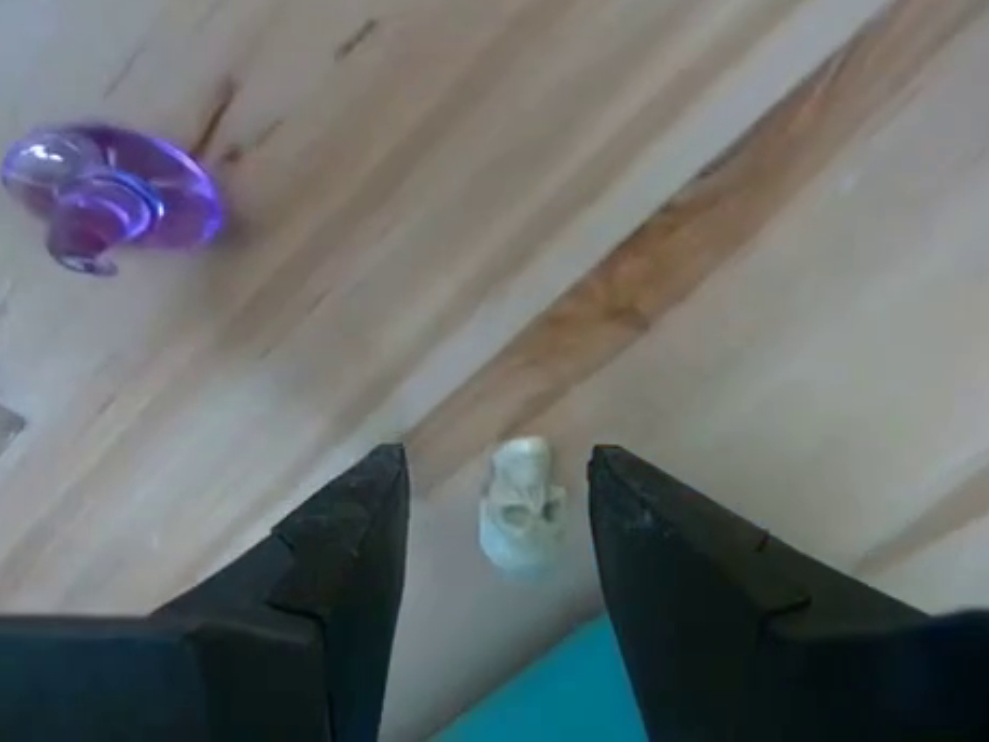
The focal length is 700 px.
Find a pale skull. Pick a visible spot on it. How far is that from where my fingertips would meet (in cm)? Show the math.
Where the fingertips would meet: pixel (506, 482), depth ≈ 11.0 cm
Pale skull: pixel (518, 507), depth ≈ 12.4 cm
Forward = object depth - fingertip depth = 12.4 - 11.0 = 1.4 cm
Right of the fingertips ≈ 0.3 cm
Down from the fingertips ≈ 0.7 cm
Straight-line distance = √(forward² + right² + down²) = √(1.4² + 0.3² + 0.7²) = 1.6 cm
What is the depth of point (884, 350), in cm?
12.0
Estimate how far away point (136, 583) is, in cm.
11.9
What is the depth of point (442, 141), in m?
0.088
